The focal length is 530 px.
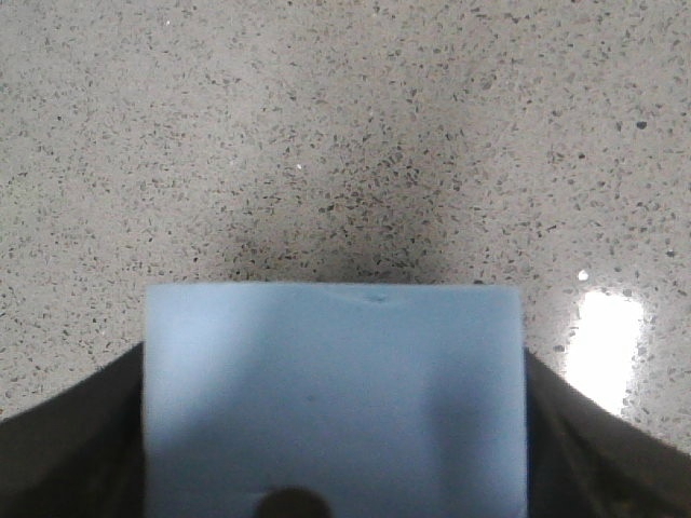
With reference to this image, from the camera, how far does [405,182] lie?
0.209 metres

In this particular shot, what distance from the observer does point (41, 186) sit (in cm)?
25.1

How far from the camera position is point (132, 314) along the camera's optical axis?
0.747 ft

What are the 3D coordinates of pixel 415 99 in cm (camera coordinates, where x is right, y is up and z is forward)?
(2.8, 5.5, 21.5)

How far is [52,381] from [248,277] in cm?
9.9

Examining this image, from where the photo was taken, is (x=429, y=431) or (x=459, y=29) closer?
(x=429, y=431)

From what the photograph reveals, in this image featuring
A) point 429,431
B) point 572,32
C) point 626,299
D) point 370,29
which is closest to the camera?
point 429,431

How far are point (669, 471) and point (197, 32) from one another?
24.4 cm

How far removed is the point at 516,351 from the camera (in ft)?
0.268

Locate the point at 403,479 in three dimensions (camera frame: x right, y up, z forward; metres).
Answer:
(0.008, -0.036, 0.078)

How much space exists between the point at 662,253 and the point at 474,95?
3.47 inches

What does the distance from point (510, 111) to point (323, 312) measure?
0.495ft

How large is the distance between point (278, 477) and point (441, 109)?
0.542ft

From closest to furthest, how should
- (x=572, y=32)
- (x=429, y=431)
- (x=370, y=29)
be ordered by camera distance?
(x=429, y=431) < (x=572, y=32) < (x=370, y=29)

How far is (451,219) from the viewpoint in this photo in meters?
0.202

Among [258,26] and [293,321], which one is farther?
[258,26]

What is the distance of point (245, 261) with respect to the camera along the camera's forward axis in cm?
22.0

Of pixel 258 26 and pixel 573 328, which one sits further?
pixel 258 26

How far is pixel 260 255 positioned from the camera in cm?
21.9

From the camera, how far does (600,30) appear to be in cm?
20.2

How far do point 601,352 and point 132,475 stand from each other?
15.7 centimetres

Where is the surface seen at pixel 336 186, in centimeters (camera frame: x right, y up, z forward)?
(-0.4, 2.0, 21.6)

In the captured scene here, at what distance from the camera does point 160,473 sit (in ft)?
0.263
